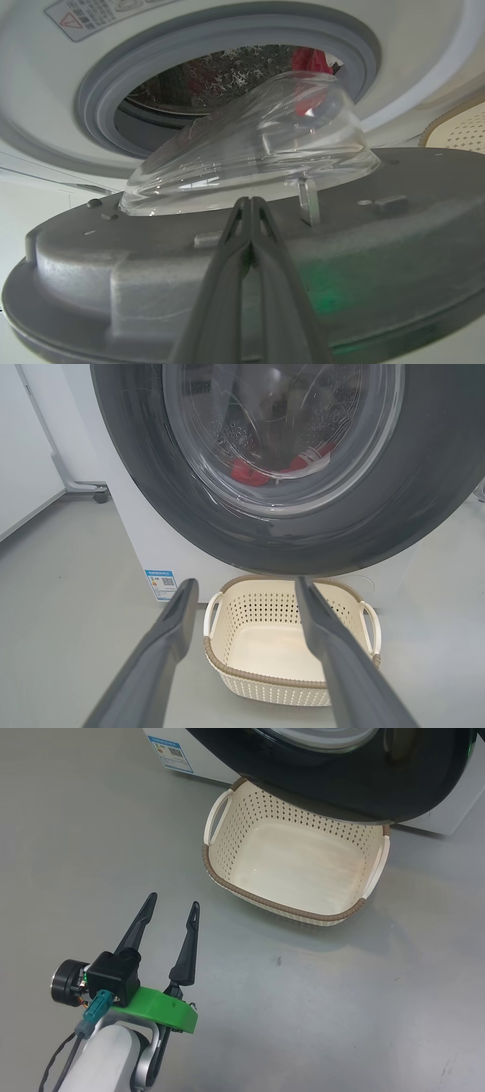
(1) Measured from the camera, is point <407, 95> farther than point <100, 188>? Yes or no?
Solution: no
(2) Measured from the camera, is point <407, 88> farther than point <67, 86>? Yes or no?
Solution: yes
(3) Measured from the camera, is point <35, 123> farther than point <30, 168>? Yes or no?
Solution: no
(4) Q: distance between point <35, 123> and point <407, 95>? Measure in inches.
Solution: 14.4
(5) Tell me the distance from the viewpoint to point <51, 151>. Measure in inches.
Solution: 11.4
(6) If you measured straight from point <67, 86> to point <30, 168> with a ruler, what would you get? Measure in inches.
Solution: 7.9
